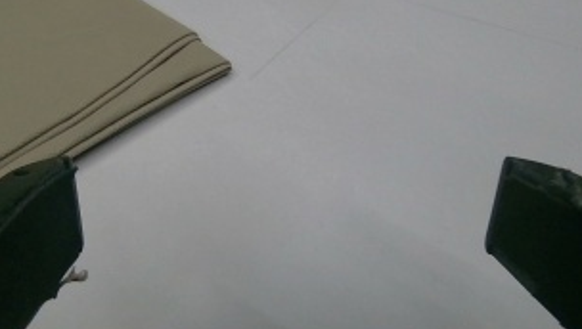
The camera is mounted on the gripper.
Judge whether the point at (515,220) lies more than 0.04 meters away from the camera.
Yep.
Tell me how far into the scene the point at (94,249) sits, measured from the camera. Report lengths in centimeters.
14.7 centimeters.
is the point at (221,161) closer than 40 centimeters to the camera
Yep.
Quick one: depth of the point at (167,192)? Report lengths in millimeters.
168 millimeters.
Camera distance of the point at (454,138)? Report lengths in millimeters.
208 millimeters.
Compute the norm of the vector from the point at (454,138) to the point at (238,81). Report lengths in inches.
4.4 inches.
